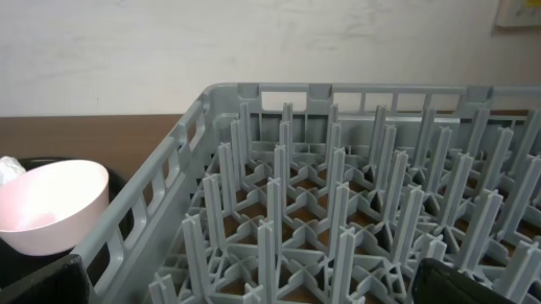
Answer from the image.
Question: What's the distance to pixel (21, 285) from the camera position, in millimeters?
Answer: 69 millimeters

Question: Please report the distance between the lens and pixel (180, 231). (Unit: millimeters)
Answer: 333 millimeters

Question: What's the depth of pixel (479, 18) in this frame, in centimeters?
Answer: 54.0 centimeters

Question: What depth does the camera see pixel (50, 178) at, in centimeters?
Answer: 38.0 centimeters

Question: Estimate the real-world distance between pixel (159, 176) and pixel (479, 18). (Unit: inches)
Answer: 21.1 inches

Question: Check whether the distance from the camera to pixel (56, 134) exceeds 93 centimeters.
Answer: nope

